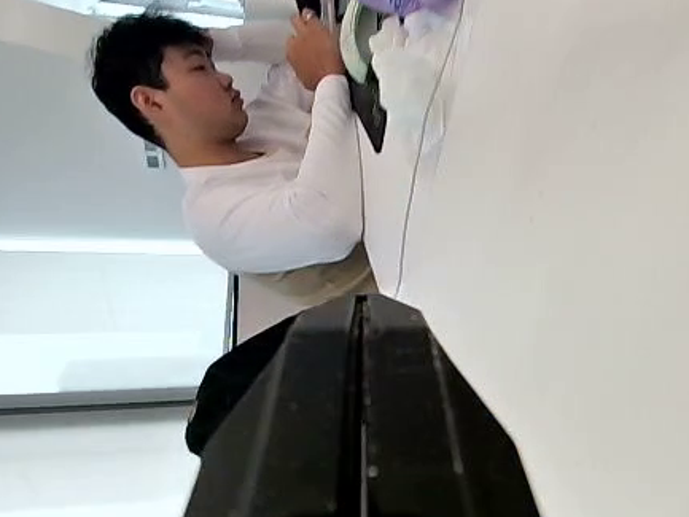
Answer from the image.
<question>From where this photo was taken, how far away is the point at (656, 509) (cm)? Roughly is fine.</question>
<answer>17</answer>
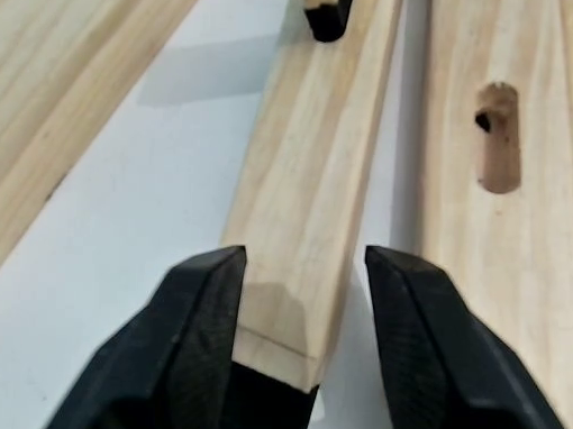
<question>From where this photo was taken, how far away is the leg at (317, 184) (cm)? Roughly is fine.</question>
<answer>11</answer>
